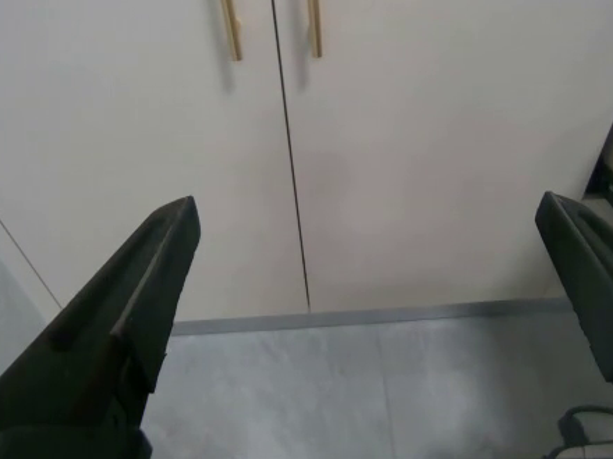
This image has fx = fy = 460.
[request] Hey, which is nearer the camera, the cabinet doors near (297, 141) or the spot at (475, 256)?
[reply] the cabinet doors near (297, 141)
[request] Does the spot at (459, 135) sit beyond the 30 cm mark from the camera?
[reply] yes
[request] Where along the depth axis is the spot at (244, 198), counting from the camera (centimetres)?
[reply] ~58 cm
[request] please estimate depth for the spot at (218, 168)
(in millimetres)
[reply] ~554 mm
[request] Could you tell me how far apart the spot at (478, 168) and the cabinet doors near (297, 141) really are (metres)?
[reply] ~0.24 m
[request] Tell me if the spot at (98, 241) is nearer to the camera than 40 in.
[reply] yes
